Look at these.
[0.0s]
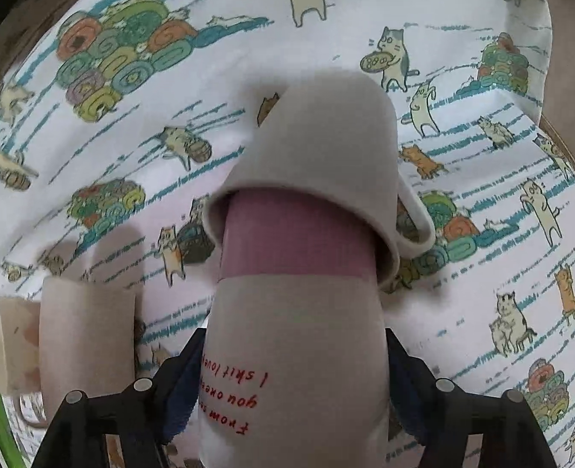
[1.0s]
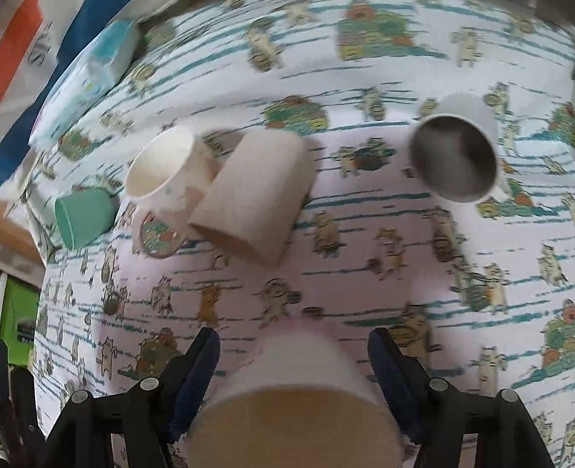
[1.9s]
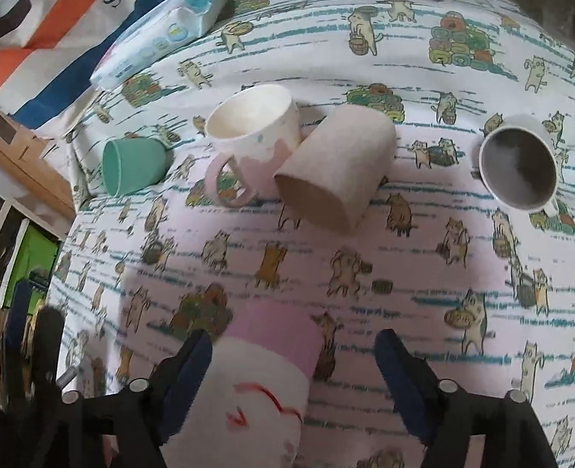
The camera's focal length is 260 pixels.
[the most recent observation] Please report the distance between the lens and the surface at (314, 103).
~11.5 inches
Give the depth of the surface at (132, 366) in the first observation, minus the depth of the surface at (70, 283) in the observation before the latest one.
-7.5 inches
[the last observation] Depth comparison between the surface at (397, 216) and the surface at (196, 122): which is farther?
The surface at (196, 122)
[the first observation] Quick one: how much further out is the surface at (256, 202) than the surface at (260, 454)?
~1.2 inches
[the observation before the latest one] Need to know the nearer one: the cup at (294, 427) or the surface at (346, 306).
The cup at (294, 427)
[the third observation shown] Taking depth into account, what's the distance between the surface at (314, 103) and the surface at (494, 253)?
~10.0 inches
